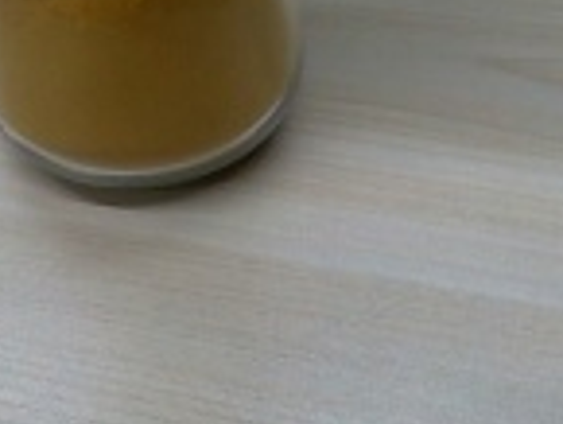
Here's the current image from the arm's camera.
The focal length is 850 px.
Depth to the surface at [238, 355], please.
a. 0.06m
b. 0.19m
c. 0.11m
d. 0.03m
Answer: b
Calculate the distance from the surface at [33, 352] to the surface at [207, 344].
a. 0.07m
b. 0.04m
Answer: b
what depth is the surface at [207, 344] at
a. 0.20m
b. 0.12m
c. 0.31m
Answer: a
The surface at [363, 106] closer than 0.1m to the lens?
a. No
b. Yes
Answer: a
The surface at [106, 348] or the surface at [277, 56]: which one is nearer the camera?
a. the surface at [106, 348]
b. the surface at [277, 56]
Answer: a
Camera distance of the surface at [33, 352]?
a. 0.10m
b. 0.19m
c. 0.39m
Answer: b
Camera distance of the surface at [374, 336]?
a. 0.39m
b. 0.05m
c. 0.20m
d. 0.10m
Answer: c
